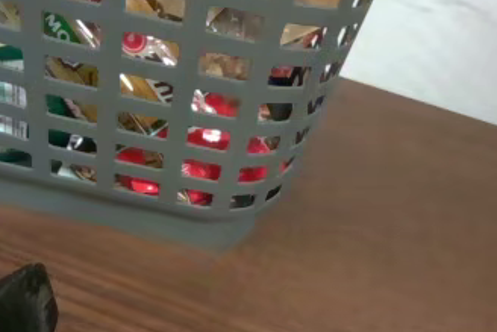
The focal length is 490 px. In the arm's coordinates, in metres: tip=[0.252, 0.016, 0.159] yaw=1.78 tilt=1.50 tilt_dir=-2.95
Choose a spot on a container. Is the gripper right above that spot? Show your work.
Container: at (123, 65)
Spot straight below the gripper: below the picture
Gap right in the picture ≈ -0.077 m
Gap up in the picture ≈ 0.150 m
Picture right, in the arm's axes = (cos(yaw), sin(yaw)) = (cos(1.78), sin(1.78)) = (-0.208, 0.978)
Picture up, in the arm's axes = (-sin(yaw), cos(yaw)) = (-0.978, -0.208)
Move = gap right × picture right + gap up × picture up = -0.077 × (-0.208, 0.978) + 0.150 × (-0.978, -0.208) = (-0.131, -0.107) m
Target = tip + move = (0.252, 0.016) + (-0.131, -0.107) = (0.121, -0.091) m
Distance to move = √((-0.131)² + (-0.107)²) = 0.169 m
Lined up (within 0.02 m)? 0.169 ≥ 0.02, so no
